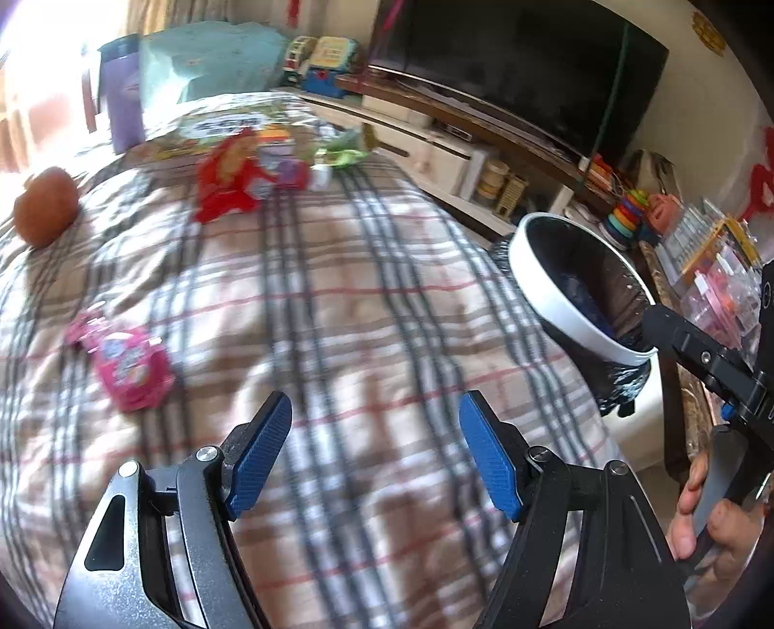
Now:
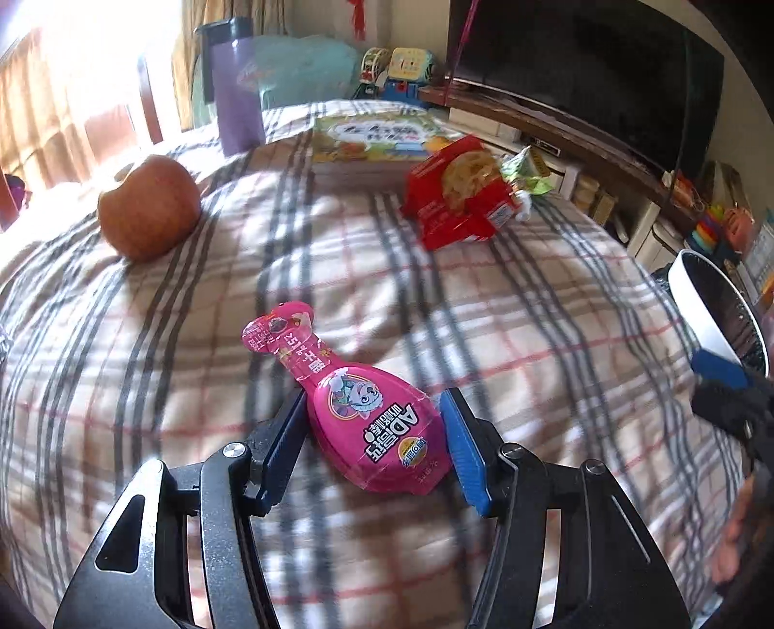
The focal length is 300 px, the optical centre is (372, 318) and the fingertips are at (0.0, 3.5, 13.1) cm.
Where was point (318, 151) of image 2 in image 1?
[163, 149]
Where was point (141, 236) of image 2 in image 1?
[36, 229]
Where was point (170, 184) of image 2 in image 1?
[55, 189]
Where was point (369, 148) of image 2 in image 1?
[203, 142]
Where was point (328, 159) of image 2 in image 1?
[165, 157]
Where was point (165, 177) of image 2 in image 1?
[52, 185]
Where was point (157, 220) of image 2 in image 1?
[46, 217]
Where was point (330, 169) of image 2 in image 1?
[163, 166]
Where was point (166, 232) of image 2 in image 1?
[51, 225]
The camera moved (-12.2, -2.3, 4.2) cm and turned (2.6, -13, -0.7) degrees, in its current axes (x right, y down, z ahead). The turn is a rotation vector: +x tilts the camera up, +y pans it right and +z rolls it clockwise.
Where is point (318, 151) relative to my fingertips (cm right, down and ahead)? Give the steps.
In image 1: (163, 149)
Lens distortion: too large to triangulate
Depth by eye ≈ 24.0 cm
Right of the camera ≈ -5.0 cm
Down from the camera ≈ -15.2 cm
From the fingertips = (right, down, depth) − fingertips = (-5.0, -15.2, 24.0) − (0.0, 3.5, 13.1) = (-5.0, -18.7, 10.9) cm
Between the fingers? no
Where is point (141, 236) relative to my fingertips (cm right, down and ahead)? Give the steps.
In image 1: (36, 229)
Lens distortion: too large to triangulate
Depth by eye ≈ 16.9 cm
Right of the camera ≈ -17.4 cm
Down from the camera ≈ -6.2 cm
From the fingertips = (right, down, depth) − fingertips = (-17.4, -6.2, 16.9) − (0.0, 3.5, 13.1) = (-17.4, -9.7, 3.8) cm
Between the fingers? no
